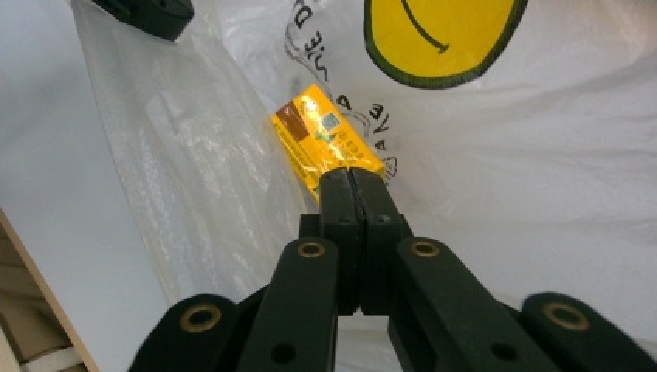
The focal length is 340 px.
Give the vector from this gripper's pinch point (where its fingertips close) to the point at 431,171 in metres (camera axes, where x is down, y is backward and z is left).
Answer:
(-0.021, -0.166, -0.078)

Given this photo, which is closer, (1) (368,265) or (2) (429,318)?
(2) (429,318)

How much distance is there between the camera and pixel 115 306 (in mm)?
283

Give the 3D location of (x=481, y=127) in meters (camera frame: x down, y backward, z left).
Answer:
(-0.050, -0.283, -0.130)

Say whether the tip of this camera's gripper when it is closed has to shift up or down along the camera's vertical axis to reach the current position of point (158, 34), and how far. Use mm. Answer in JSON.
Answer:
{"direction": "up", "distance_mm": 71}

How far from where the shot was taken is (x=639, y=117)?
0.876ft

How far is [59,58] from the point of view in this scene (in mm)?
369

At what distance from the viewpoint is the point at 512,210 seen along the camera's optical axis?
261mm

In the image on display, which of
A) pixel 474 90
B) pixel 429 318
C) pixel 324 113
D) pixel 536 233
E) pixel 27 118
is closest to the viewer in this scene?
pixel 429 318

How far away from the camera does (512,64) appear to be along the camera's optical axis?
295 millimetres

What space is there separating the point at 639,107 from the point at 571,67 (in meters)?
0.060

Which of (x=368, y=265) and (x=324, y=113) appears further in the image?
(x=324, y=113)

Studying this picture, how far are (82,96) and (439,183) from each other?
36.7 centimetres

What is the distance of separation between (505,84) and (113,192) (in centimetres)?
36.8

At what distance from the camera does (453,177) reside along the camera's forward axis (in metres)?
0.275

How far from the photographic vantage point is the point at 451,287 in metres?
0.061

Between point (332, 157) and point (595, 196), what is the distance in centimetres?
21.9

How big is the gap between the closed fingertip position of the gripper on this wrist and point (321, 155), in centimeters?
7.1

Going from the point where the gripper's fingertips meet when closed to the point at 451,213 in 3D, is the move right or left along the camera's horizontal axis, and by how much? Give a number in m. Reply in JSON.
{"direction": "right", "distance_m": 0.090}

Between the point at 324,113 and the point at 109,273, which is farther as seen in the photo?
the point at 109,273

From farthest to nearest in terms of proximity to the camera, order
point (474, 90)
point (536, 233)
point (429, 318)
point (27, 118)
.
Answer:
point (27, 118) > point (474, 90) > point (536, 233) > point (429, 318)

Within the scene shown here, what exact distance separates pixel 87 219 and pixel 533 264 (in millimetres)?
381

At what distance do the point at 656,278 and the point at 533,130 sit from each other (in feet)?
0.433

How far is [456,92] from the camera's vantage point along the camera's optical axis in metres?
0.288

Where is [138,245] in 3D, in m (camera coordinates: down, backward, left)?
(0.052, -0.295, 0.166)

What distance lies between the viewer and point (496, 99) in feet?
0.942

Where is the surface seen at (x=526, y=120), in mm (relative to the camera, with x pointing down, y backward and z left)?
(-56, -279, -166)
